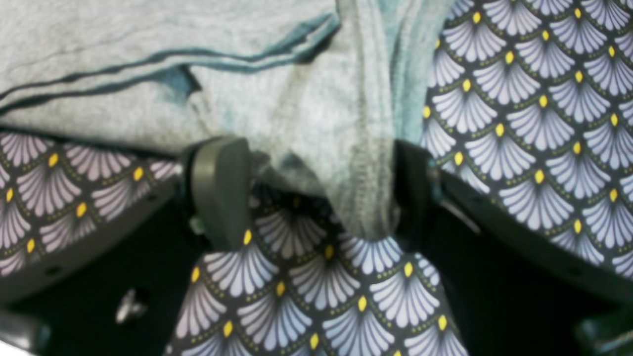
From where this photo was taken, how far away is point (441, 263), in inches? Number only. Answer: 3.0
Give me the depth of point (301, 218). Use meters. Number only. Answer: 0.128
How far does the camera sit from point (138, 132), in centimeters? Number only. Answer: 10.5
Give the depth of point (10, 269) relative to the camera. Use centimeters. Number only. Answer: 11.5
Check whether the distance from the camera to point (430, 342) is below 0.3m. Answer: Yes.
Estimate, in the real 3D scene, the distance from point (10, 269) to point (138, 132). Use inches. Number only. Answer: 3.4
